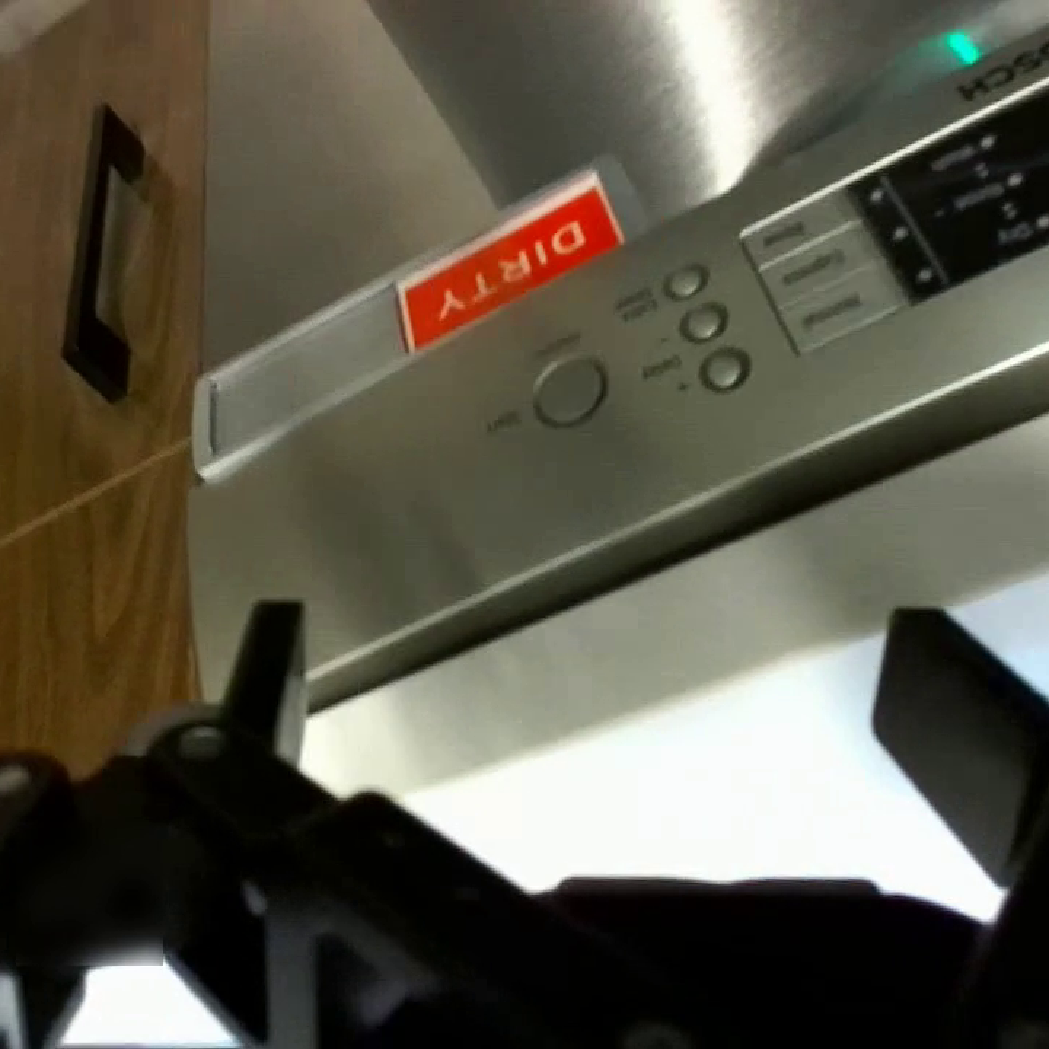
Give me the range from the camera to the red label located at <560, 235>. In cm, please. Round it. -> 35 cm
